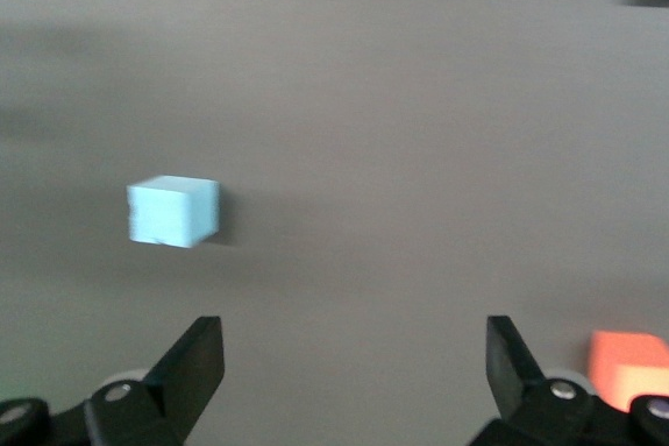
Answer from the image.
Prompt: Estimate the real-world distance between the blue block seen at (171, 210) and the orange block seen at (635, 367). I need it in cm. No need to be exact. Number only.
Response: 48

Prompt: Set the gripper width for the blue block seen at (171, 210): how wide is it, in cm? No need to be exact. Number only.
Response: 9

Prompt: What's the z-distance of the orange block seen at (635, 367) from the camera, in cm? No need to be exact. Number only.
Response: 43

